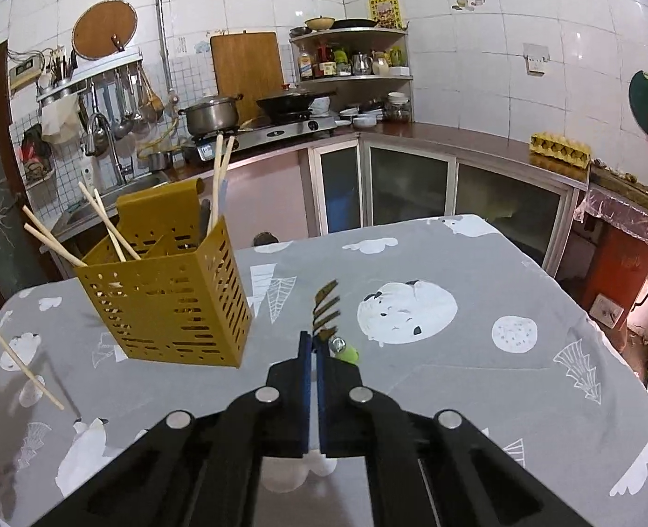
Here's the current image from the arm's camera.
**The spot at (340, 223) vs the spot at (109, 325): is the first one farther from the camera?**
Yes.

**Find the distance between the spot at (340, 223) and the spot at (147, 337). Use centimeters. Number only.**
136.5

**What's the depth of the spot at (411, 284) in this frame, in centimeters? Number only.**
33.6

**Calculate the distance from the spot at (493, 269) to the spot at (454, 85). Use centimeters. Number only.**
153.4

**depth from camera for the spot at (454, 85)
Use centimeters. Number only.**
132.3

**What's the depth to the spot at (147, 337), in centimeters? Number only.**
24.5

